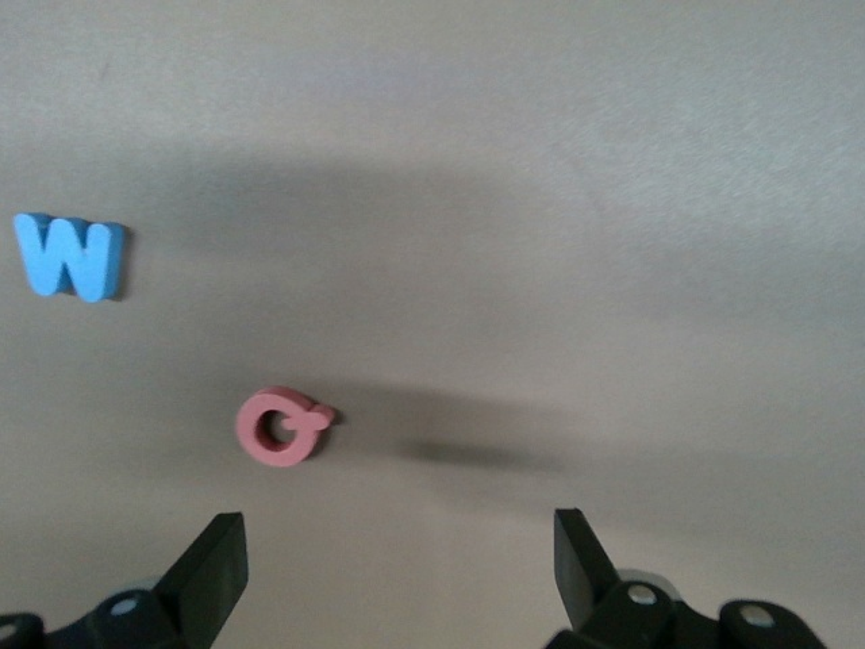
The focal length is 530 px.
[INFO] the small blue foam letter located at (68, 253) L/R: left
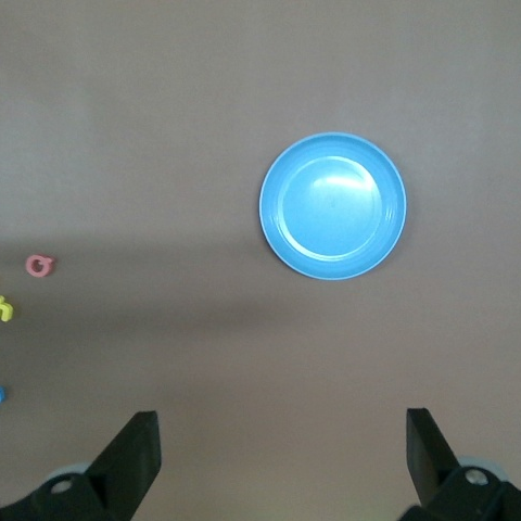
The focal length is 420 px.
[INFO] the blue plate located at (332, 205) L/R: right
